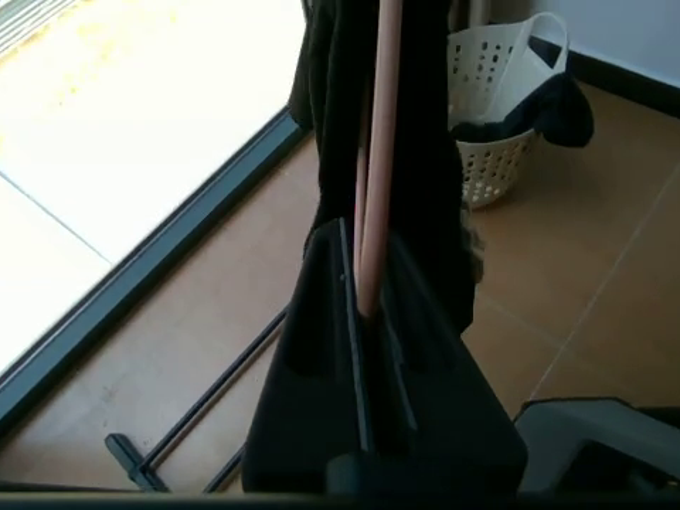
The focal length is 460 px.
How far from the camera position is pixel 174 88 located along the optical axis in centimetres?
121.1

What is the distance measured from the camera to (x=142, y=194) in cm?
132.1

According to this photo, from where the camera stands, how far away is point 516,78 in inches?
50.18

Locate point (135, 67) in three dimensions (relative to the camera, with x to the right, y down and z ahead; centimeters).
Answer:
(-49.4, -45.2, 109.1)

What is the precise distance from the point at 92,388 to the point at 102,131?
0.681 meters

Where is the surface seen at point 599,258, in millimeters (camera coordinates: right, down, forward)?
(664, 9, 1207)

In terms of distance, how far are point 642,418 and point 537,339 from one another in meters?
0.336

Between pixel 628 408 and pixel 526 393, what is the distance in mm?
270

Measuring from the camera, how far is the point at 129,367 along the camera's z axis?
1.233 metres

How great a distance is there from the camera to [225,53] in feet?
4.184

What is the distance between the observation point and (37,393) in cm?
120.2

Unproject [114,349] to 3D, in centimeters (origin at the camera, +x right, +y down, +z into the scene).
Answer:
(-63.3, 26.4, 126.4)

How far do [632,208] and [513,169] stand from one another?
0.371 m

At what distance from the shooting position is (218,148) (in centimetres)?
145.6

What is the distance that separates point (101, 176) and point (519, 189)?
1.142 metres

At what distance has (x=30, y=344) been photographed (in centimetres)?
123.8

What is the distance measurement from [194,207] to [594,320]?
1135 mm

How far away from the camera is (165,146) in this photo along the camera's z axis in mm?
1289
